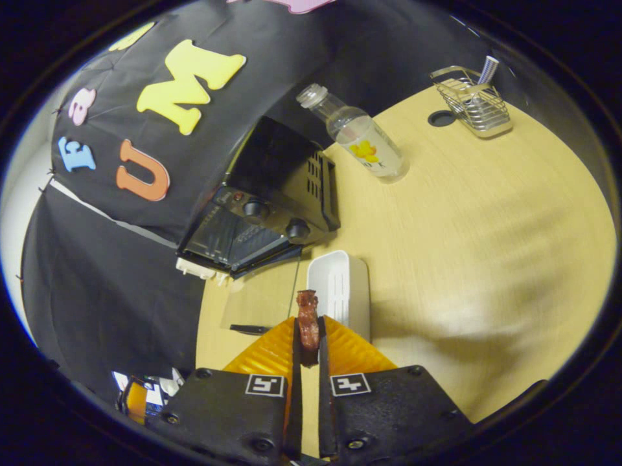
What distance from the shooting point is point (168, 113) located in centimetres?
45.2

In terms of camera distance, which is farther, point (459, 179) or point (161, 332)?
point (161, 332)

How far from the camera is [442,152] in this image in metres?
0.26

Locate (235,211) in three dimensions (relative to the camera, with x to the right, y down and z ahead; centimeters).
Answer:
(-9.5, -3.1, 25.0)

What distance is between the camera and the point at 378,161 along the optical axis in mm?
265

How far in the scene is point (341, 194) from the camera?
0.40 metres

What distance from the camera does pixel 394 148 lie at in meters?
0.26

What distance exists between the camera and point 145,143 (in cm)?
52.8

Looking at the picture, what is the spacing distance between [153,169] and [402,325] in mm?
965

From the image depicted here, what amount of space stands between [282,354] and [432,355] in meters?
0.18

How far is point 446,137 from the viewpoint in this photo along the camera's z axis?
0.847 ft

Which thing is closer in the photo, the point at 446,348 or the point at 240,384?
the point at 240,384

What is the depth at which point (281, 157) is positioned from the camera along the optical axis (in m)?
0.31

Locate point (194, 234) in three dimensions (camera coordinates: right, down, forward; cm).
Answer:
(-23.3, 0.2, 37.2)

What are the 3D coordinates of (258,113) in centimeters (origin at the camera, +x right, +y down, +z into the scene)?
(-14.7, -39.2, 49.3)

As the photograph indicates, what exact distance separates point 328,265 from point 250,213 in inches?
5.00

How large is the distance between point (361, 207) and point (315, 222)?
9.7 cm

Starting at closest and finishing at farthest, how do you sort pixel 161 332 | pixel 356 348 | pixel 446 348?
pixel 356 348
pixel 446 348
pixel 161 332

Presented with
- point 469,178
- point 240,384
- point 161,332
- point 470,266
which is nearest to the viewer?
point 240,384

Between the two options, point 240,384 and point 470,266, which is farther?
point 470,266

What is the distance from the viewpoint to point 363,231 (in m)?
0.32

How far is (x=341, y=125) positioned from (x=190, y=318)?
45.00 inches

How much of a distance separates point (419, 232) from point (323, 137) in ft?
1.50
